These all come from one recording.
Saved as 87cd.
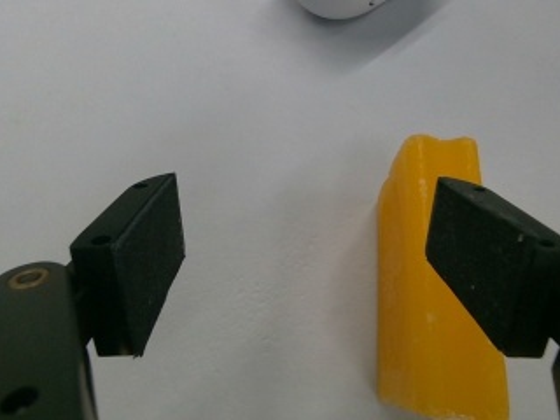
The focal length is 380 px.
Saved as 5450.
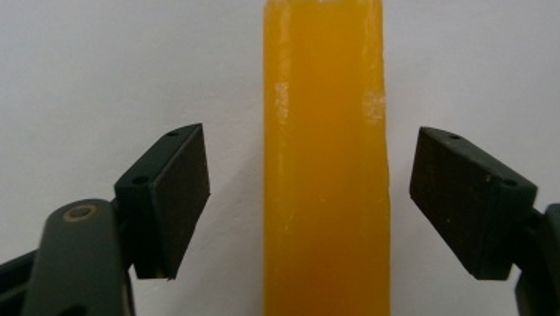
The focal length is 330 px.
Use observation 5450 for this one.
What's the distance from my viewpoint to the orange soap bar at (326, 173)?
74 millimeters
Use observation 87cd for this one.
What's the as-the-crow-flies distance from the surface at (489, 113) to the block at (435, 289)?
164 millimeters
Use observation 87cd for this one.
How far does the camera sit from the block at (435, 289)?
133 millimeters
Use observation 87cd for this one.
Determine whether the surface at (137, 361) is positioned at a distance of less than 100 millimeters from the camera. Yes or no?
No
